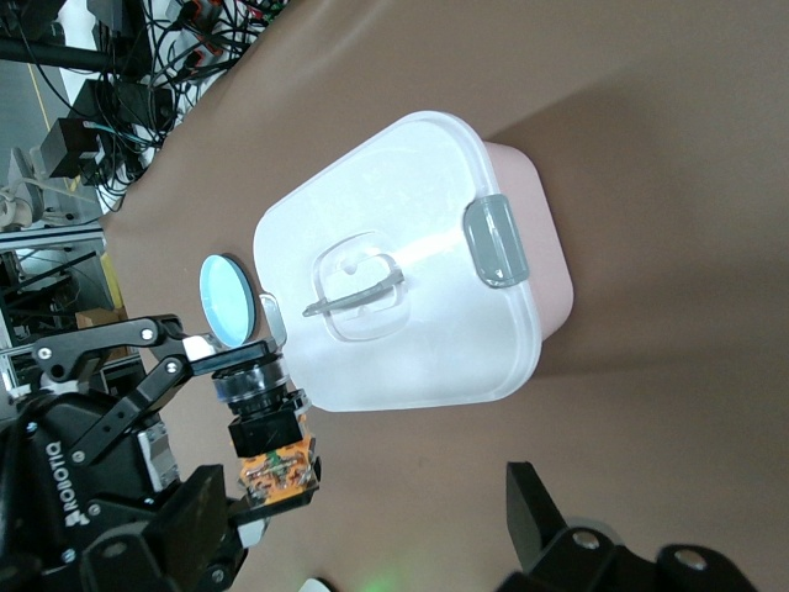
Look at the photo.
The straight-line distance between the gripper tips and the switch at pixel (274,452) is 8.1 cm.
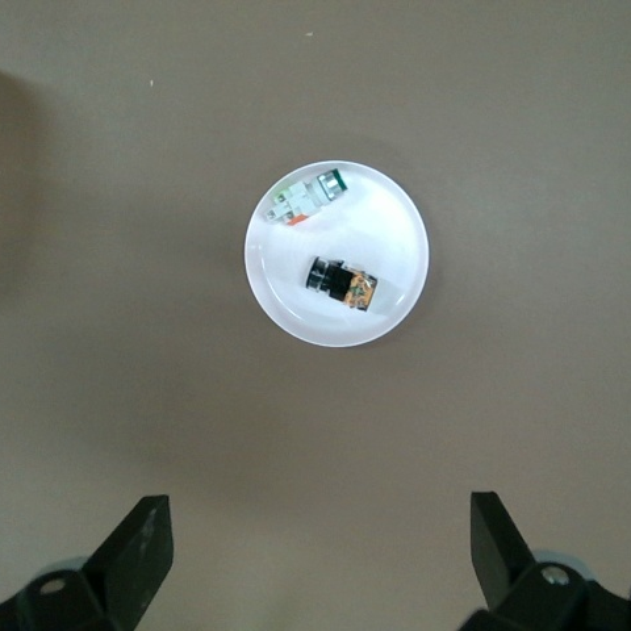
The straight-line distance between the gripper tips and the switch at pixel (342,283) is 35.3 cm.
